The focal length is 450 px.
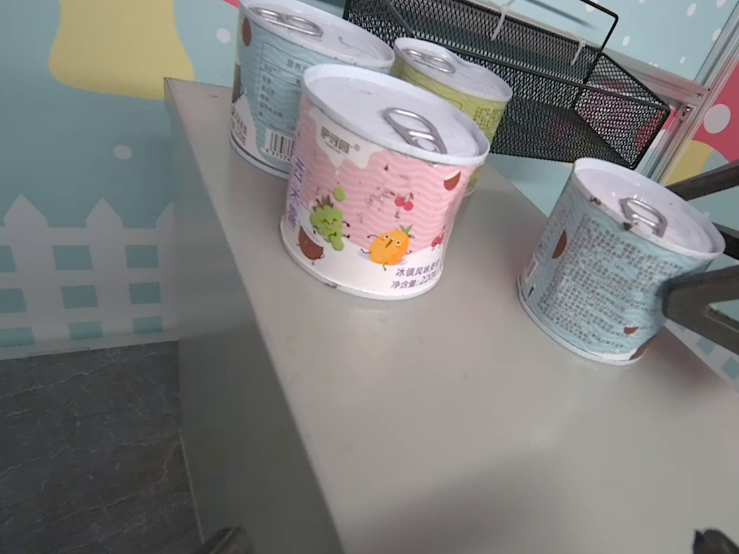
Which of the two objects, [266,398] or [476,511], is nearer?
[476,511]

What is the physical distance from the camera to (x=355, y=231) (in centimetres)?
17.1

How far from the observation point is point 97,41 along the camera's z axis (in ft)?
1.511

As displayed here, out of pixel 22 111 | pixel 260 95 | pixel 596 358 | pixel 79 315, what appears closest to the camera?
pixel 596 358

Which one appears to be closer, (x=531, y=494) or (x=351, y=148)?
(x=531, y=494)

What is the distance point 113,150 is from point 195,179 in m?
0.322

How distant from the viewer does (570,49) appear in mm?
563

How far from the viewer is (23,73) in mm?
460

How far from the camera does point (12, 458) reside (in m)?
0.477

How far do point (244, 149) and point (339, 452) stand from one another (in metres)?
0.169

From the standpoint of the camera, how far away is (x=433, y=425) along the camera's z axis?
0.143 meters

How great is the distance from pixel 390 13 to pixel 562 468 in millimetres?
452

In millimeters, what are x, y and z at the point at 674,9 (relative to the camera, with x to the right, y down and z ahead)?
(471, -390, 623)

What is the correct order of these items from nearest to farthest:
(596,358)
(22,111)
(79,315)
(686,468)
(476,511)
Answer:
(476,511) < (686,468) < (596,358) < (22,111) < (79,315)

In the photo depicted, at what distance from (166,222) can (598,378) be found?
0.516 metres

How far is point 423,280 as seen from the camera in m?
0.192

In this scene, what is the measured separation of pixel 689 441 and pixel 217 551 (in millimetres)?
175

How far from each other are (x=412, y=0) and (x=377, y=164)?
398mm

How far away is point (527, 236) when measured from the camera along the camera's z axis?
0.876 ft

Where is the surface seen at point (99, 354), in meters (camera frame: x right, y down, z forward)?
(-0.296, 0.085, 0.584)

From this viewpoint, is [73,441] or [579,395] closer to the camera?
[579,395]

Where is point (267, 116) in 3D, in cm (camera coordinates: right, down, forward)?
(-4.5, -7.1, 23.1)

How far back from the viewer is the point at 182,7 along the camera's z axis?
46.4cm
